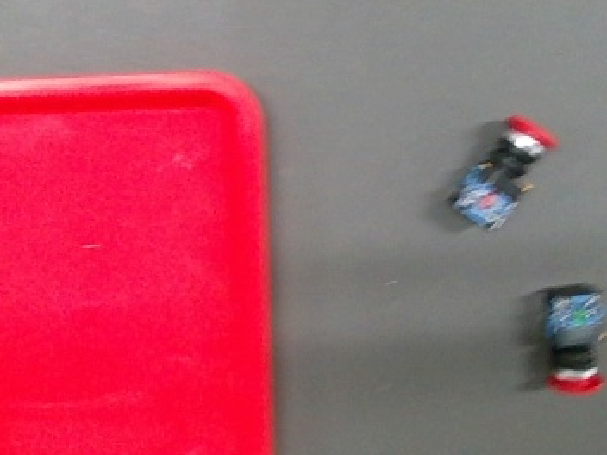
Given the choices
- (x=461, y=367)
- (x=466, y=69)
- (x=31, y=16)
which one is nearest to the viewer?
(x=31, y=16)

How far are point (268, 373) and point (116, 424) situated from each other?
132mm

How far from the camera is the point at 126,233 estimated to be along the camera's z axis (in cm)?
49.0

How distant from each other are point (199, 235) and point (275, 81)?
4.88 inches

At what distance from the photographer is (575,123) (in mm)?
511

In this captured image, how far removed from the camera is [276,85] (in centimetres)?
48.4

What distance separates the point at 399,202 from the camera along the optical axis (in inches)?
20.03

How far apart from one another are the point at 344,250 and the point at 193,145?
0.137 m

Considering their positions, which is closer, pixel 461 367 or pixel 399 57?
pixel 399 57

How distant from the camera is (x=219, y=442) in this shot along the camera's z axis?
52.8cm

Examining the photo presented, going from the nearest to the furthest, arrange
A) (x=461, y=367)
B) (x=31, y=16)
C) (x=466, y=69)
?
(x=31, y=16), (x=466, y=69), (x=461, y=367)

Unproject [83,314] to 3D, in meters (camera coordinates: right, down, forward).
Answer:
(-0.169, 0.067, 0.498)

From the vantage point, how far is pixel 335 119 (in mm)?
492

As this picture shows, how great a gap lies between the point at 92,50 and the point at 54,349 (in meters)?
0.227

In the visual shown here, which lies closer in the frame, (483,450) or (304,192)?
(304,192)

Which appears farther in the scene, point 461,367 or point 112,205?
point 461,367

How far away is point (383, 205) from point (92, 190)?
0.709ft

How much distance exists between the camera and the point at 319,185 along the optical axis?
500 millimetres

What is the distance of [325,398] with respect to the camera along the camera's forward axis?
0.532m

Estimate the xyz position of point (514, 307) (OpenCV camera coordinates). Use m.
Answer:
(0.162, 0.063, 0.533)

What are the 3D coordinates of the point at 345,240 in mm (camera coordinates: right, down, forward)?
(31, 10, 510)

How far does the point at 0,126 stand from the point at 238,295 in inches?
8.39

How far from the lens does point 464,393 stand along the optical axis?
1.782 ft
